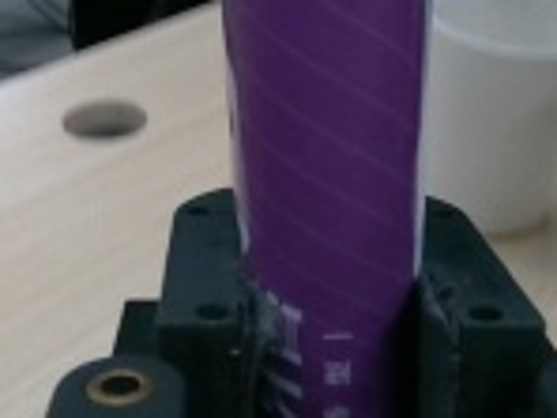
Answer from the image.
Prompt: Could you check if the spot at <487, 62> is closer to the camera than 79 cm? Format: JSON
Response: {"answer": true}

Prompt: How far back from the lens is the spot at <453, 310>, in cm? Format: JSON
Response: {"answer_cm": 7.9}

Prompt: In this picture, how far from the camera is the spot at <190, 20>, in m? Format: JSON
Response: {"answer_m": 0.597}

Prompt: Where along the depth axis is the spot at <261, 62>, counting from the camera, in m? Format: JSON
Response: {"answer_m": 0.078}

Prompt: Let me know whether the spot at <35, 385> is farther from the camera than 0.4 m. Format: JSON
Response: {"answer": false}

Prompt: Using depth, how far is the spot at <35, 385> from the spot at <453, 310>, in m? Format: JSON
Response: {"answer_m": 0.253}

